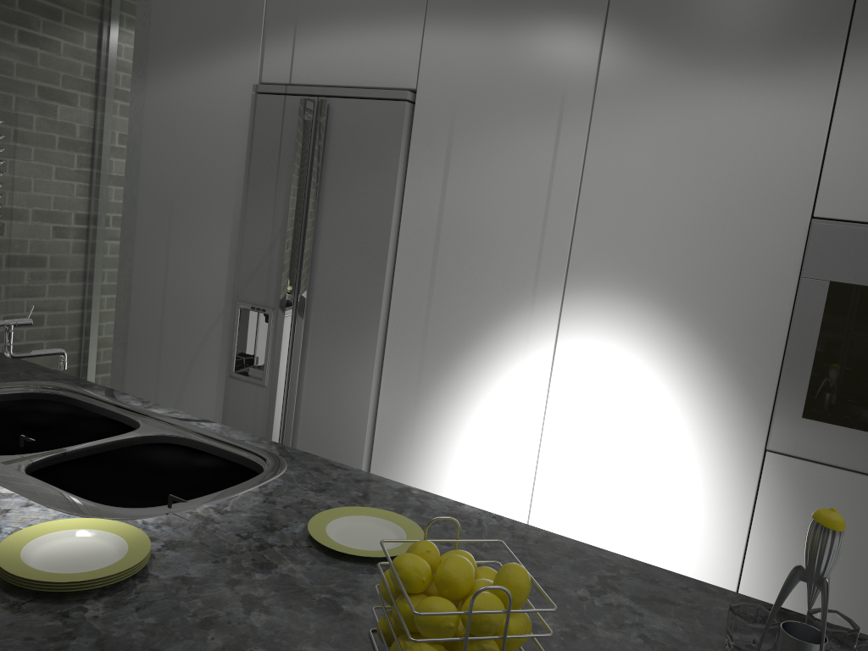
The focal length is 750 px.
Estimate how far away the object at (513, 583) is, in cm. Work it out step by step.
Endpoints: (514, 562), (514, 609)
Real size ≈ 6.2 cm
Size in the image = 609 − 562 = 47 px
Distance from the camera = focal length × real size ÷ size in the image = 750 × 6.2 ÷ 47 = 98.9 cm
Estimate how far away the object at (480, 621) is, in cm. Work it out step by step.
Endpoints: (460, 609), (504, 609)
Real size ≈ 5.5 cm
Size in the image = 504 − 460 = 44 px
Distance from the camera = focal length × real size ÷ size in the image = 750 × 5.5 ÷ 44 = 93.8 cm
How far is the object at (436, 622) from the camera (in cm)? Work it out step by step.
Endpoints: (414, 618), (459, 618)
Real size ≈ 5.7 cm
Size in the image = 459 − 414 = 45 px
Distance from the camera = focal length × real size ÷ size in the image = 750 × 5.7 ÷ 45 = 95.0 cm
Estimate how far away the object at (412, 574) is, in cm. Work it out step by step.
Endpoints: (412, 553), (412, 594)
Real size ≈ 5.4 cm
Size in the image = 594 − 553 = 41 px
Distance from the camera = focal length × real size ÷ size in the image = 750 × 5.4 ÷ 41 = 98.8 cm
